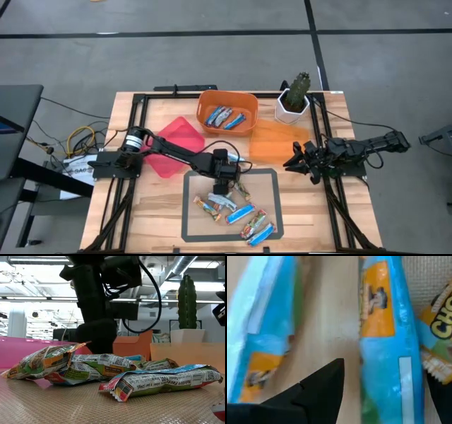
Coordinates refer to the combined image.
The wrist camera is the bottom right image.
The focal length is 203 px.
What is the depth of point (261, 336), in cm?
10.5
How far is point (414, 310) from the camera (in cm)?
10.8
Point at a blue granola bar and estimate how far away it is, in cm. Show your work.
Pixel: (386, 337)
Edge pixels: (359, 331), (416, 330)
Size in the image = √((416 − 359)² + (331 − 330)²) = 57 px
Physical size ≈ 2.5 cm
Distance = focal length × physical size / size in the image = 203 × 2.5 / 57 = 8.9 cm
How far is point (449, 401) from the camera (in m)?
0.082
